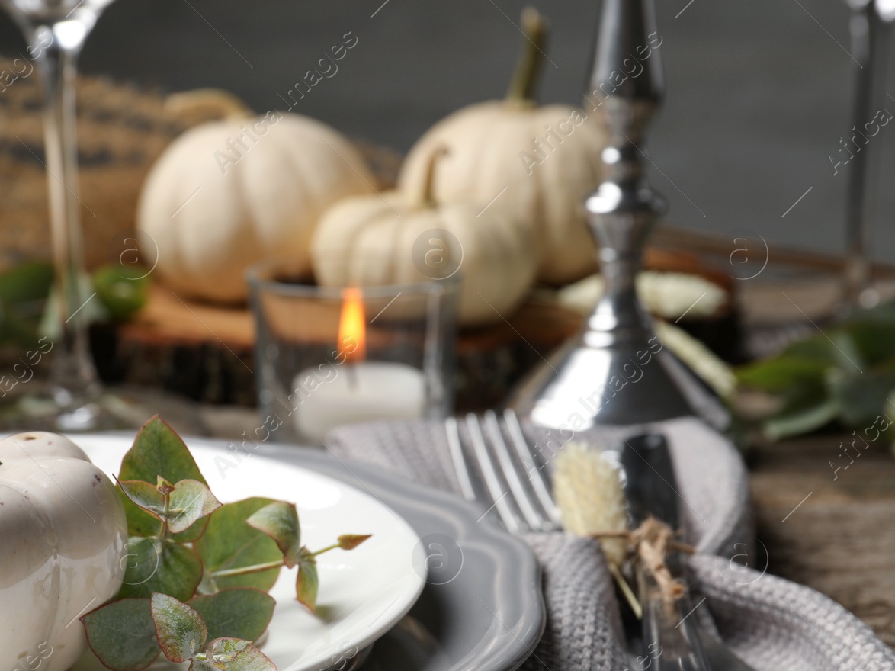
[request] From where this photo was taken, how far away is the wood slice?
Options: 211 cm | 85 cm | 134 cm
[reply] 85 cm
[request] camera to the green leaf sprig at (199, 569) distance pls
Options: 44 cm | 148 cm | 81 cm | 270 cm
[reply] 44 cm
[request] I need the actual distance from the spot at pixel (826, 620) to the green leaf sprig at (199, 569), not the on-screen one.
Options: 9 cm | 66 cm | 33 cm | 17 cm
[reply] 17 cm
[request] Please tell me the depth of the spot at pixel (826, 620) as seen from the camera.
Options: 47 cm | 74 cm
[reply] 47 cm
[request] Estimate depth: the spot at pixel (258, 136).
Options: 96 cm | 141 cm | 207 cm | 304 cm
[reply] 96 cm
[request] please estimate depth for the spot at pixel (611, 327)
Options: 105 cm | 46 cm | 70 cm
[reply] 70 cm
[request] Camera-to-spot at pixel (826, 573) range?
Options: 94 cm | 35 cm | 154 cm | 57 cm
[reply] 57 cm
